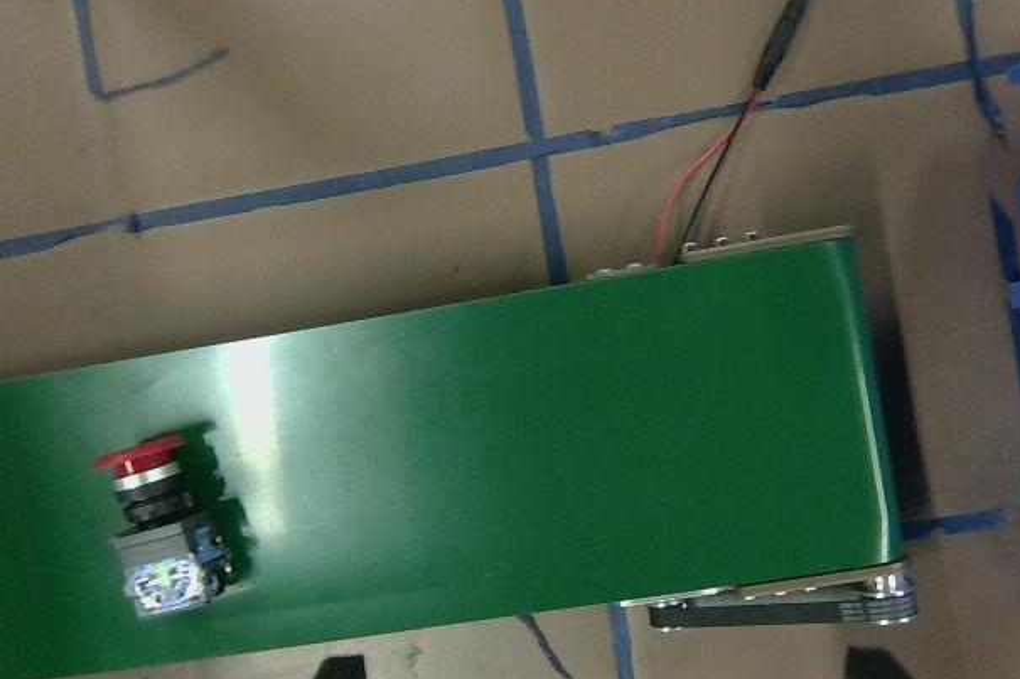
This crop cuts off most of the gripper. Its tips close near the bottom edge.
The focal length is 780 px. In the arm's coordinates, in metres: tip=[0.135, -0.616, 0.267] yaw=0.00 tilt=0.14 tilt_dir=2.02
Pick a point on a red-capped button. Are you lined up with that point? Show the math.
Red-capped button: at (147, 455)
Spot straight below the gripper: (599, 519)
Error right in the picture ≈ -0.208 m
Error up in the picture ≈ 0.034 m
Picture right, in the arm's axes = (cos(yaw), sin(yaw)) = (cos(0.00), sin(0.00)) = (1.000, 0.000)
Picture up, in the arm's axes = (-sin(yaw), cos(yaw)) = (0.000, 1.000)
Move = error right * picture right + error up * picture up = -0.208 * (1.000, 0.000) + 0.034 * (0.000, 1.000) = (-0.208, 0.034) m
New position = tip + move = (0.135, -0.616) + (-0.208, 0.034) = (-0.073, -0.582) m
Length of the move = sqrt((-0.208)^2 + 0.034^2) = 0.211 m
Lined up (within 0.02 m)? 0.211 >= 0.02, so no
